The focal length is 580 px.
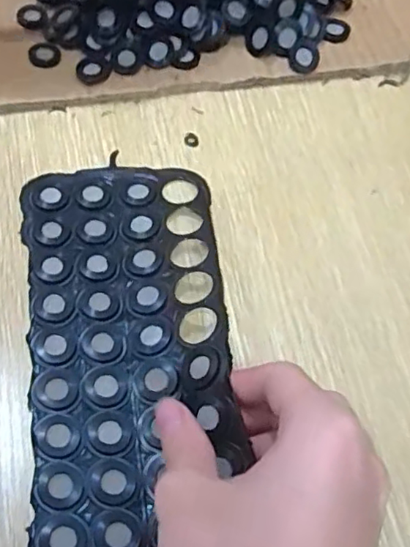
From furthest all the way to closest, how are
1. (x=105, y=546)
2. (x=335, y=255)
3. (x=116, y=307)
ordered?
(x=335, y=255), (x=116, y=307), (x=105, y=546)

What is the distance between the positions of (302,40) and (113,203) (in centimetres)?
16.0

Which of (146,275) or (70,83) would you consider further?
(70,83)

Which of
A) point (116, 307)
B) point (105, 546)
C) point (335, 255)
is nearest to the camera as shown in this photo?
point (105, 546)

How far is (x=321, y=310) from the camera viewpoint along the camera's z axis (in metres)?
0.303

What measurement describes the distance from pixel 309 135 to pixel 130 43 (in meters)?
0.118

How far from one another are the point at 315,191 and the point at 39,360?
183mm

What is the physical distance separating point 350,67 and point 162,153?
0.133 metres

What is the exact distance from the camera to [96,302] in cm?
28.0

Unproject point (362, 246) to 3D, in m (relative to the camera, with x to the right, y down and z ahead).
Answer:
(0.080, -0.010, 0.334)

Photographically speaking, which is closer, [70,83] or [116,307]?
[116,307]

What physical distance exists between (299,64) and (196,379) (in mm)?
223

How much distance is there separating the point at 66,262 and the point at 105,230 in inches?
1.10

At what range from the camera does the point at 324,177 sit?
1.171 ft

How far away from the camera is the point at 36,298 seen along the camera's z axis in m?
0.277

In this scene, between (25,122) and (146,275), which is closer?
(146,275)

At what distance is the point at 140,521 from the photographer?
0.736ft

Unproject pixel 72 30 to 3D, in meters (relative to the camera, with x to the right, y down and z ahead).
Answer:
(-0.083, -0.140, 0.369)

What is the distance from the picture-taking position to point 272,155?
358 millimetres

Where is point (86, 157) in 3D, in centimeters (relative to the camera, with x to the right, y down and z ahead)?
(-6.9, -6.1, 33.3)

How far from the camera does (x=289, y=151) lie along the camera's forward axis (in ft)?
1.186

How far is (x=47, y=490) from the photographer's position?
0.737 feet

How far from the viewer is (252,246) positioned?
12.50 inches
